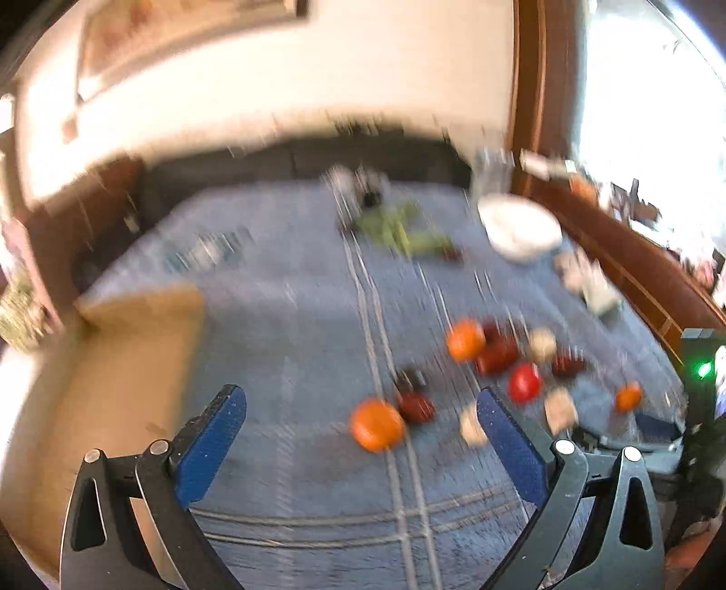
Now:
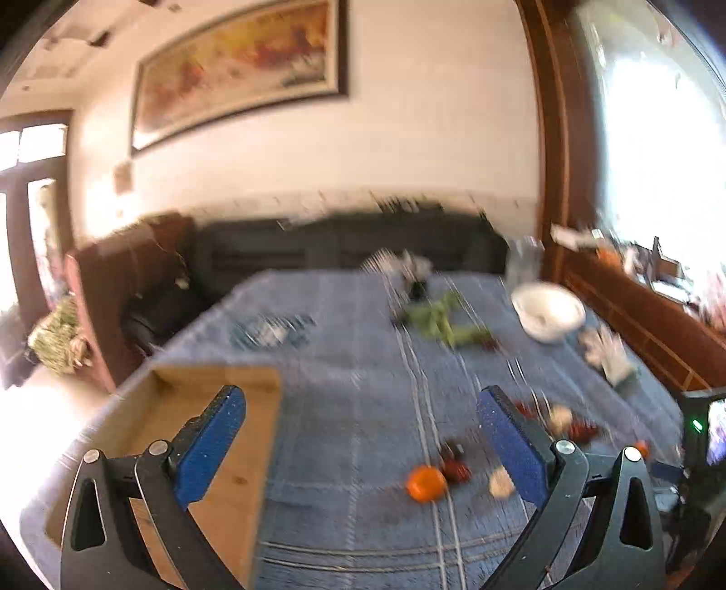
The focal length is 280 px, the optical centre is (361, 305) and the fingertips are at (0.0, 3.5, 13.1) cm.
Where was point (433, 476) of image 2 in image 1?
[387, 416]
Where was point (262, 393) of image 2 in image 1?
[183, 321]
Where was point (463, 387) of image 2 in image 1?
[422, 302]
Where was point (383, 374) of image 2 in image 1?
[326, 289]
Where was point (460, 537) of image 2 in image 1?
[427, 498]
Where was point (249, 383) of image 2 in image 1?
[172, 309]
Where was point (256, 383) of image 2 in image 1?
[178, 308]
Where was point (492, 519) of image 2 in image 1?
[465, 473]
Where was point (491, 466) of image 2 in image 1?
[461, 402]
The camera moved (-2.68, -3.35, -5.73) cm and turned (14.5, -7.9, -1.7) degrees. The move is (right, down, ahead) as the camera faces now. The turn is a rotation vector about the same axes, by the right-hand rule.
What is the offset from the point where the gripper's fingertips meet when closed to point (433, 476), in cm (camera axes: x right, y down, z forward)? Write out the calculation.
Same point in image 1: (387, 416)
Lens distortion: too large to triangulate
Depth ≈ 20.0 cm
Right of the camera ≈ 6.1 cm
Down from the camera ≈ 14.5 cm
From the fingertips = (right, down, depth) − fingertips = (6.1, 14.5, 20.0) − (0.0, 3.5, 13.1) = (6.1, 11.0, 6.9) cm
Would the fingertips close on that exact spot? no
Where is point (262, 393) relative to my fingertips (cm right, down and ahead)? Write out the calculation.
Same point in image 1: (183, 321)
Lens distortion: too large to triangulate
Depth ≈ 32.5 cm
Right of the camera ≈ -12.5 cm
Down from the camera ≈ 11.1 cm
From the fingertips = (right, down, depth) − fingertips = (-12.5, 11.1, 32.5) − (0.0, 3.5, 13.1) = (-12.5, 7.6, 19.4) cm
Would the fingertips close on that exact spot? no
